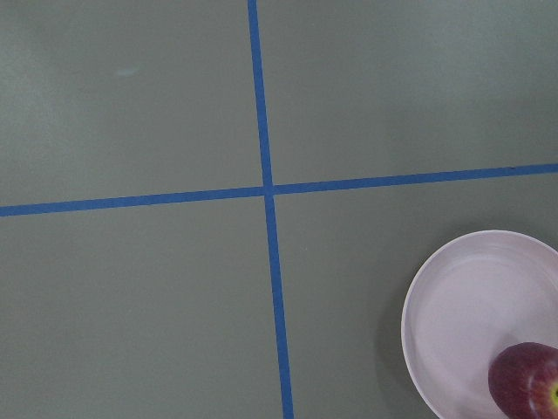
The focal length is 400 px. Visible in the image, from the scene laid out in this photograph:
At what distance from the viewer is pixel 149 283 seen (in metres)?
0.41

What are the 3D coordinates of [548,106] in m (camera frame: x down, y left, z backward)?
(-0.120, -0.307, -0.459)

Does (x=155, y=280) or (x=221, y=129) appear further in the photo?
(x=221, y=129)

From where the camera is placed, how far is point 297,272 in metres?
0.42

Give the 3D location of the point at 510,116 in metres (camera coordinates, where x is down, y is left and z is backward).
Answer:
(-0.107, -0.261, -0.455)

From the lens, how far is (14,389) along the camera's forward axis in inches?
15.36

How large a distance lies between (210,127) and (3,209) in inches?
9.07

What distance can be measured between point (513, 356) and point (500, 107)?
26.7 centimetres

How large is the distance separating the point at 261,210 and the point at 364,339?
0.17 meters

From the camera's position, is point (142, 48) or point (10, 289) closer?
point (10, 289)

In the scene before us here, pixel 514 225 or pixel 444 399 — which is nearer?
pixel 444 399

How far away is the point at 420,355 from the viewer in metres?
0.41

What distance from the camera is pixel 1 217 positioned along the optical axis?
41.7cm

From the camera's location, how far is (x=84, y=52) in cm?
45.0

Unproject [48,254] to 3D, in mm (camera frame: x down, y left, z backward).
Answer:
(44, 235, -412)

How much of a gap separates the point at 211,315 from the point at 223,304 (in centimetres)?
1.6

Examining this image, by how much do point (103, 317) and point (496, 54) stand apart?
0.52 metres

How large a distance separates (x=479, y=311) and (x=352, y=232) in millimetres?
152

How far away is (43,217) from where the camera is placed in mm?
418

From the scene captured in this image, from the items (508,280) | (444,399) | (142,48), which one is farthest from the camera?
(142,48)

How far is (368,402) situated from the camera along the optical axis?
0.40 metres

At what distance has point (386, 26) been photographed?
468 mm

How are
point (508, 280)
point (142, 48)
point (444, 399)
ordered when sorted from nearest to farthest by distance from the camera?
point (444, 399), point (508, 280), point (142, 48)
